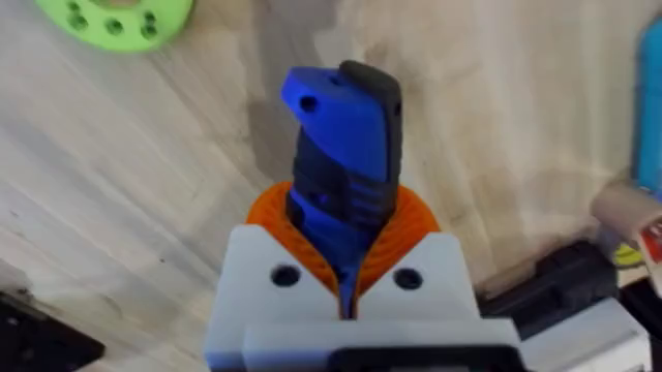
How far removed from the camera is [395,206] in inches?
7.13

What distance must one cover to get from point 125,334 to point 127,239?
0.134 metres

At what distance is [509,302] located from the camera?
0.495 metres

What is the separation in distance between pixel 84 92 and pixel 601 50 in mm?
440

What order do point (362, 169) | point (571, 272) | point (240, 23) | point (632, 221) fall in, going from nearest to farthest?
point (362, 169)
point (240, 23)
point (632, 221)
point (571, 272)

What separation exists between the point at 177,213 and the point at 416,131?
0.230 m

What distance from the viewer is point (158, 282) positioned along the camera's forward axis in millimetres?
377

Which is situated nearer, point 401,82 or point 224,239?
point 401,82

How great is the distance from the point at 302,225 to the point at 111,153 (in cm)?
20.3

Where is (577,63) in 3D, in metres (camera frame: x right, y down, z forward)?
(0.227, -0.110, 0.354)

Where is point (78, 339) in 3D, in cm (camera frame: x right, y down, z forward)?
(-26.5, 16.4, 38.9)

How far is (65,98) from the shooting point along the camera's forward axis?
0.270 meters

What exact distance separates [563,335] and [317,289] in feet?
1.588

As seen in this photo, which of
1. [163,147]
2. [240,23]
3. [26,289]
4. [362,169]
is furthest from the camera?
[26,289]

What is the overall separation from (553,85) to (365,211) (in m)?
0.299

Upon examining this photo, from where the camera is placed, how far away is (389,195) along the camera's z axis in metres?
0.175

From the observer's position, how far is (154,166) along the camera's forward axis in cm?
31.1

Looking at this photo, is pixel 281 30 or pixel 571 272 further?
pixel 571 272

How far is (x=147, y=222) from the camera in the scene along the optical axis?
1.107 feet

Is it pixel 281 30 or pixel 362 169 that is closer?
pixel 362 169

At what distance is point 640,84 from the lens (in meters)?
0.381

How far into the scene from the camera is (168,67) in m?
0.275

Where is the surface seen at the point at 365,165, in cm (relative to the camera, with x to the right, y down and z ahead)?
(1.1, -0.6, 14.4)
